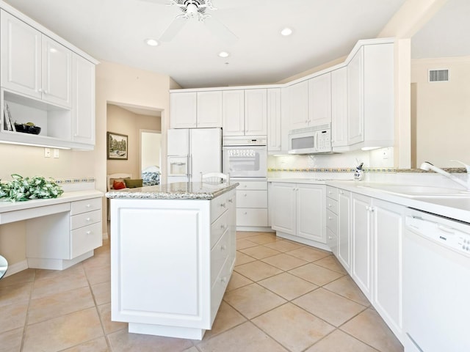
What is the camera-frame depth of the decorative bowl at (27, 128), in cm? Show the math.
Edge pixels: (14, 126), (40, 130)
Actual size across the view ~ 25.6 cm
Size in the image = sqrt((40 - 14)**2 + (130 - 126)**2) = 26 px
Focal length ~ 230 px
Distance = focal length * actual size / size in the image = 230 * 25.6 / 26 = 226.5 cm
